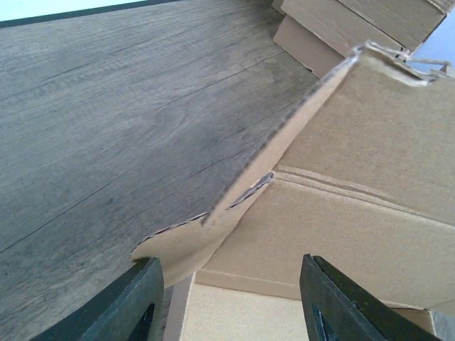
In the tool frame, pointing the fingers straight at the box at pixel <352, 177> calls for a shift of 1.7 inches right and 1.1 inches up.
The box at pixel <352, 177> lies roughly 2.2 inches from the fingertips.
